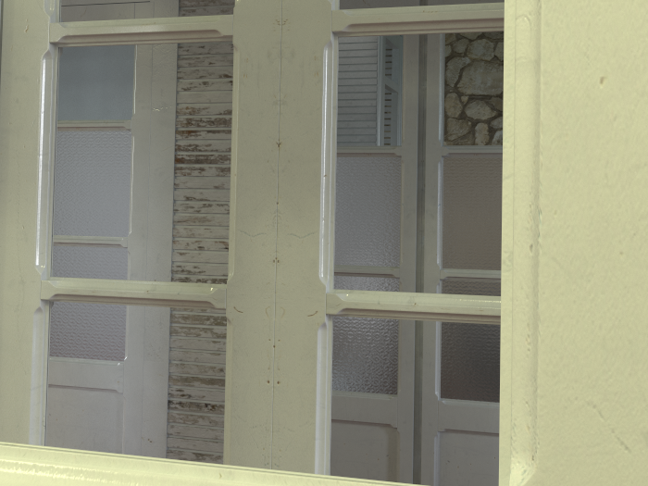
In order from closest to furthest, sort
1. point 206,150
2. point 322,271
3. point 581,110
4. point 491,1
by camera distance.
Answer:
point 581,110 < point 322,271 < point 491,1 < point 206,150

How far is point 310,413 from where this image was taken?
1284mm

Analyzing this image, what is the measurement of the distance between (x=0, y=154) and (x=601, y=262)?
1307 mm

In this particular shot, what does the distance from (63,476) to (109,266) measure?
2789mm

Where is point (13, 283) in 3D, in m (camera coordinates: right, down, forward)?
(-0.53, 0.07, 1.44)

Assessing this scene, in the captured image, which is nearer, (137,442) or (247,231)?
(247,231)

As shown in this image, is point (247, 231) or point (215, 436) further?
point (215, 436)

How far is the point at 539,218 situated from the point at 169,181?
2.78 metres

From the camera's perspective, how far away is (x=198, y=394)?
3025mm

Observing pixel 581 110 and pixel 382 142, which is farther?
pixel 382 142

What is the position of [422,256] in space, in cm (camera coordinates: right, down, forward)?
(33, 5, 277)

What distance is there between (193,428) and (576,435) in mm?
2820

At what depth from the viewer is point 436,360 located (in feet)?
9.04

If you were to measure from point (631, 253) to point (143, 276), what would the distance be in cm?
286

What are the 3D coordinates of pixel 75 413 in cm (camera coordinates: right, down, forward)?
(-93, 63, 320)

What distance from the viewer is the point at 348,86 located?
282cm

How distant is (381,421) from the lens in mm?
2813

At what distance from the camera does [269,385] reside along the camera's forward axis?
130cm

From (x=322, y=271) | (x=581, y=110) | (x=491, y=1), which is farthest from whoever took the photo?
(x=491, y=1)

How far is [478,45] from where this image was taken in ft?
8.80

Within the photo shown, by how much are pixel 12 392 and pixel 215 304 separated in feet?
1.32

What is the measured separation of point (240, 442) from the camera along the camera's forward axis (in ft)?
4.33

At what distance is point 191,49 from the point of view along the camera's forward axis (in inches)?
118
